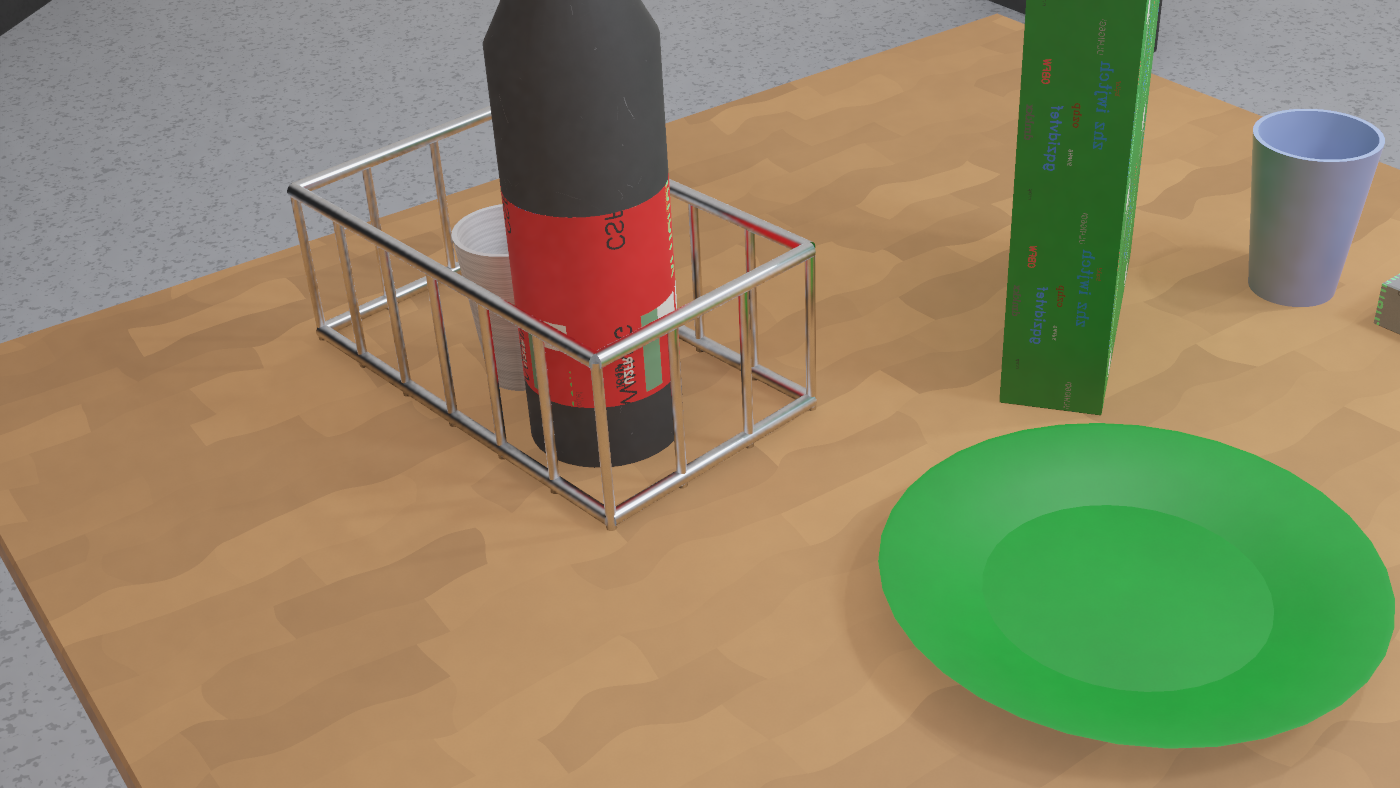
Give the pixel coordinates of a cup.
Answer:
(1307, 201)

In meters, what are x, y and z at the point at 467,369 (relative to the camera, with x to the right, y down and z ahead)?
(-0.141, -0.015, 0.995)

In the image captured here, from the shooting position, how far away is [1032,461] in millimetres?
867

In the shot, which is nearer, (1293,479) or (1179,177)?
(1293,479)

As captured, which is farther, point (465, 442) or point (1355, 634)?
point (465, 442)

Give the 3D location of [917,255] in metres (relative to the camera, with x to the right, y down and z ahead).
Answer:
(0.144, -0.092, 1.087)

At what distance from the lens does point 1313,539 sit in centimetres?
80.4

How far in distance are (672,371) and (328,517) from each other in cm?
20.4

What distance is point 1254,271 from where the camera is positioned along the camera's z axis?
102.0 centimetres

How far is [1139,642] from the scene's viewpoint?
76.4cm

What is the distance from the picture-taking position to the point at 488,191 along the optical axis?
47.07 inches

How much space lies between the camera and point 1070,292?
887mm

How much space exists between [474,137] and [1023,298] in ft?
7.497

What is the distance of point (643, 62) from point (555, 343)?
0.144 metres

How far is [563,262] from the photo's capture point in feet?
2.737

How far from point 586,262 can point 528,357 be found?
8.1cm

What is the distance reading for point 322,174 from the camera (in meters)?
0.983

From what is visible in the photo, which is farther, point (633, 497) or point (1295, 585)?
point (633, 497)
